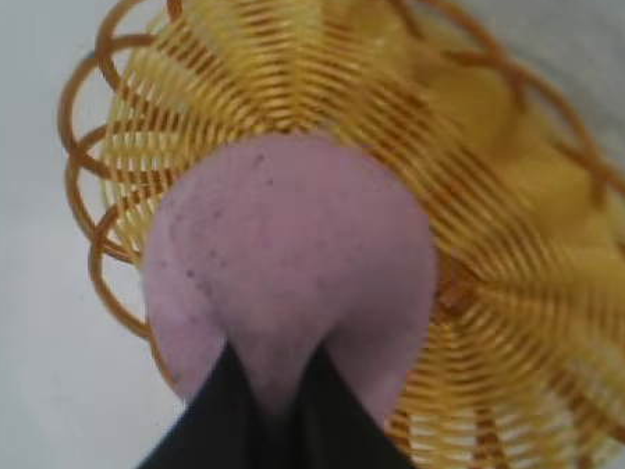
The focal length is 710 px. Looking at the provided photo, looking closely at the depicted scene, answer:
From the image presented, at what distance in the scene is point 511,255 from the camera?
0.619ft

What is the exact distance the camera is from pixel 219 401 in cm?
9.6

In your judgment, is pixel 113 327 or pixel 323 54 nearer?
pixel 323 54

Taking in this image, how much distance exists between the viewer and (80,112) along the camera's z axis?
255 millimetres

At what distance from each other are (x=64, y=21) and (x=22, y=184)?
0.211ft

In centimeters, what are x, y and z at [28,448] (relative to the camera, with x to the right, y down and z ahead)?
(-11.7, 8.8, 29.6)

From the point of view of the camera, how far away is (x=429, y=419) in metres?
0.205

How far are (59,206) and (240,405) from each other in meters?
0.194

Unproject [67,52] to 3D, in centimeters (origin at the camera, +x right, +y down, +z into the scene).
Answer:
(-8.8, -6.5, 25.0)

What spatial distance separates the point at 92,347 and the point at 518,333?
16.2cm

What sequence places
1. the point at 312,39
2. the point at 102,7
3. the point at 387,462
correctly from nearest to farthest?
the point at 387,462 < the point at 312,39 < the point at 102,7

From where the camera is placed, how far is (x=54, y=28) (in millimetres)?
250

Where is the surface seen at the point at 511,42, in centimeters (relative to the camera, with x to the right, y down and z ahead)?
(5.6, -5.4, 20.3)

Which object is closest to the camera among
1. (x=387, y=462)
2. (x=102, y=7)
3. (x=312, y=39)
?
(x=387, y=462)

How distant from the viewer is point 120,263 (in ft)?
0.860

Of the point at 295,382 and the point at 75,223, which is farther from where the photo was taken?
the point at 75,223

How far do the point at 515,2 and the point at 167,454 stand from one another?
0.167 meters

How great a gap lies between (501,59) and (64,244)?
0.170 meters

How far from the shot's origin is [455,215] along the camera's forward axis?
0.190m

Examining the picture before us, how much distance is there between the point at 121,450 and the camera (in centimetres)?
28.0

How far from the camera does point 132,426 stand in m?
0.276

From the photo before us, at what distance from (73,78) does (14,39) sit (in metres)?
0.028

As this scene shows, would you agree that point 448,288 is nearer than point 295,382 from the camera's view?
No
